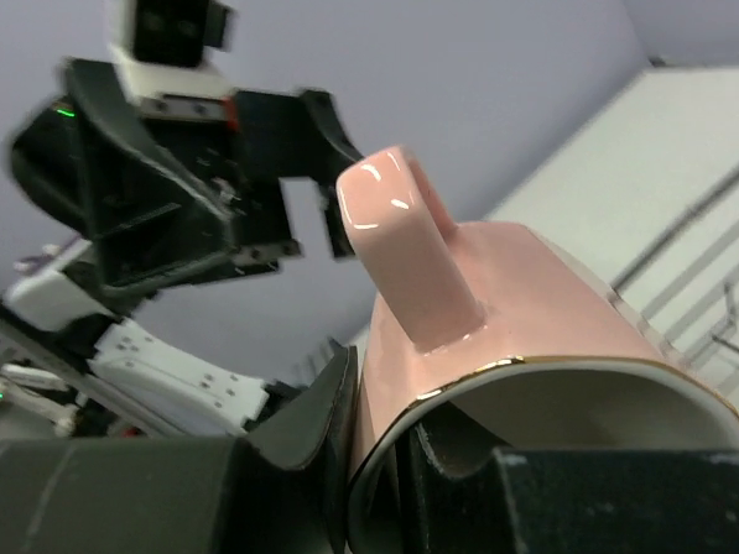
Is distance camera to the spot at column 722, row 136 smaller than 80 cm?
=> yes
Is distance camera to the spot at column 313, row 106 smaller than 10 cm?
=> no
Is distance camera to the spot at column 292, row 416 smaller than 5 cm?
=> no
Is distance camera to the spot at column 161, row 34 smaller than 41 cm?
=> yes
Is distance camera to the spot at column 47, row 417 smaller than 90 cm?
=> no
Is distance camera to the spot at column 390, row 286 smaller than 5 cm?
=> no
